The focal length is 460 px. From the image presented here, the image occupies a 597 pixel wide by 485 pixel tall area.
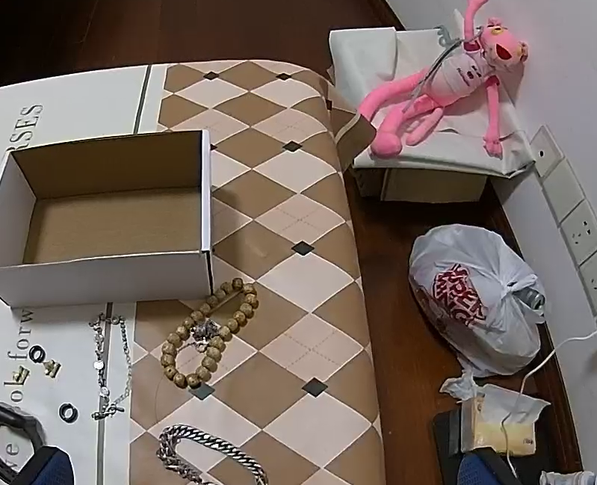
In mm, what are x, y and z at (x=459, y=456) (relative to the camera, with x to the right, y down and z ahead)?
(289, 361, 705)

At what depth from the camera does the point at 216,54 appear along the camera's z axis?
127.8 cm

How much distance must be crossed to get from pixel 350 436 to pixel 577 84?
707mm

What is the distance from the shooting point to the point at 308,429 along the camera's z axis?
1.020 feet

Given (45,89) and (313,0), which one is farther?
(313,0)

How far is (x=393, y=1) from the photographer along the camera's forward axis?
135.4 centimetres

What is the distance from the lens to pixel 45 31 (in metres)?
1.323

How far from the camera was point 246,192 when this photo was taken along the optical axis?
1.381 ft

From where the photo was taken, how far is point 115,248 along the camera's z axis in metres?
0.373

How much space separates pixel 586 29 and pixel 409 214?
557mm

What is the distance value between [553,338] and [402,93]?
0.568m

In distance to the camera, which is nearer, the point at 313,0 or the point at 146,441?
the point at 146,441

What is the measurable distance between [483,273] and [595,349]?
24.5 centimetres

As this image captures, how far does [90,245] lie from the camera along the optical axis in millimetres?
372

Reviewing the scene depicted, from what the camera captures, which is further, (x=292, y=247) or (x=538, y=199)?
(x=538, y=199)

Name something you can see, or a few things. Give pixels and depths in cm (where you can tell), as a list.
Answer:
- black wristband [1, 436]: 27.6 cm
- silver chain bracelet [214, 473]
- thin silver necklace [113, 361]
- pink plush toy [449, 81]: 86.2 cm
- plastic bag [479, 297]: 69.3 cm
- wooden bead bracelet [211, 335]

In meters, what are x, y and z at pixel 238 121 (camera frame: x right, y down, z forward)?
(-0.061, -0.129, 0.472)

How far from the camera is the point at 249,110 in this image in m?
0.483
